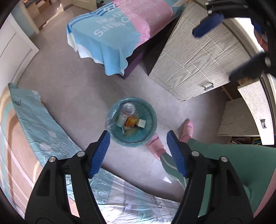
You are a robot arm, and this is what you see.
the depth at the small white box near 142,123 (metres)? 0.649
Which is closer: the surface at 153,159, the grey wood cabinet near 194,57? grey wood cabinet near 194,57
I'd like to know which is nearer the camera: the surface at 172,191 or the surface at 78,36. surface at 78,36
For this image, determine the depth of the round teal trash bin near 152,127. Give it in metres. 0.534
